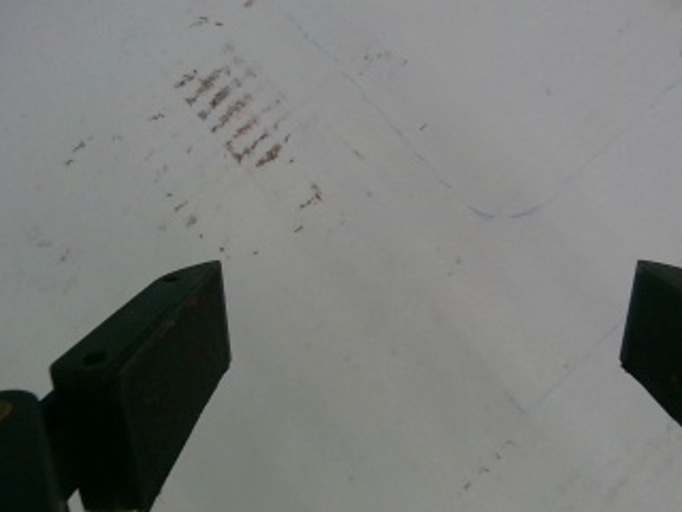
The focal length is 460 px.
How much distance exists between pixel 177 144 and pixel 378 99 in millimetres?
113

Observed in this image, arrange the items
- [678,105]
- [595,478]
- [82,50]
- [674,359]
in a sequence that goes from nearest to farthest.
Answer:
1. [674,359]
2. [595,478]
3. [678,105]
4. [82,50]

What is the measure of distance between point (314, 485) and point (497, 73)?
241 millimetres

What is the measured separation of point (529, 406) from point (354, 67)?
0.677ft

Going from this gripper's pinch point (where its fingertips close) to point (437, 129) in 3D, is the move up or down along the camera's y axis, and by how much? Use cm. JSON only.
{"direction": "up", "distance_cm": 7.7}

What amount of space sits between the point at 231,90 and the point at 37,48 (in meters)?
0.11

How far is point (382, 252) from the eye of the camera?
0.24 m

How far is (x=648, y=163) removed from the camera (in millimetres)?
242

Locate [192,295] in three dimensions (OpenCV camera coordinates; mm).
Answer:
(-26, 7, 84)

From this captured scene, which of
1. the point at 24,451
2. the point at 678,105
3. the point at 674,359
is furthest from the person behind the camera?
the point at 678,105

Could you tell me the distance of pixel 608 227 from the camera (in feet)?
0.78

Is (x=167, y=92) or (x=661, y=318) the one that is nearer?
(x=661, y=318)

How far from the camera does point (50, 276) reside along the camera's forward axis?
0.26 metres

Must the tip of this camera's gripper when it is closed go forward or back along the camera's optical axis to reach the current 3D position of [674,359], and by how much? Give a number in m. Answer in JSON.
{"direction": "back", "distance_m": 0.034}

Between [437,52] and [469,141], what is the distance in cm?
5.7

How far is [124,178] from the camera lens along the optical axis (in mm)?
261

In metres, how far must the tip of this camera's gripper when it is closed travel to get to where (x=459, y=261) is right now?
0.14

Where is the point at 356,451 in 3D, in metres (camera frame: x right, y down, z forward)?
(0.009, 0.097, 0.230)

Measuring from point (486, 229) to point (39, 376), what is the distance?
0.24 metres

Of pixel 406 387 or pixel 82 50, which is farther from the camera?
pixel 82 50

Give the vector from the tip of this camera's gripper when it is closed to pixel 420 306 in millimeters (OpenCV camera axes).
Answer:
(23, 20, 128)

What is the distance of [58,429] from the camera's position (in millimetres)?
66

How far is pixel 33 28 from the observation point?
0.914 feet

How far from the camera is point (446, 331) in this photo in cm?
23.6

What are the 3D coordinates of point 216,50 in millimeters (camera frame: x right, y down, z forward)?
(-70, -117, 269)

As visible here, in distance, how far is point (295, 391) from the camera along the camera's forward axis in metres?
0.24

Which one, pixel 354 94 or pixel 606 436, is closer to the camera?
pixel 606 436
